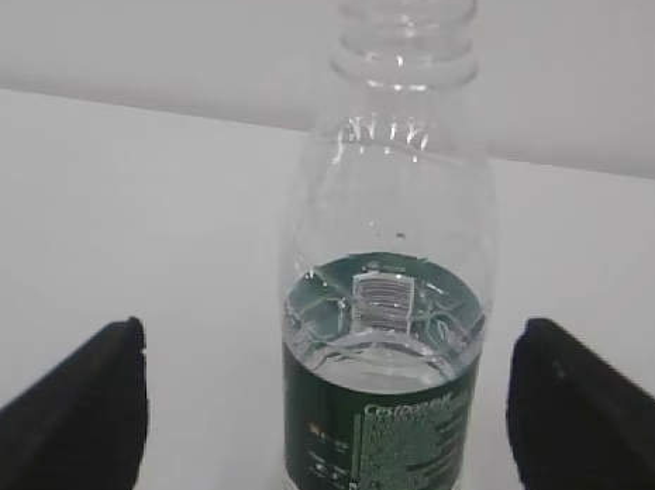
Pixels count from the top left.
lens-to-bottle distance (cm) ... 17.8
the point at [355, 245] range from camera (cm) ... 16.8
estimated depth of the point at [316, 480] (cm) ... 20.8
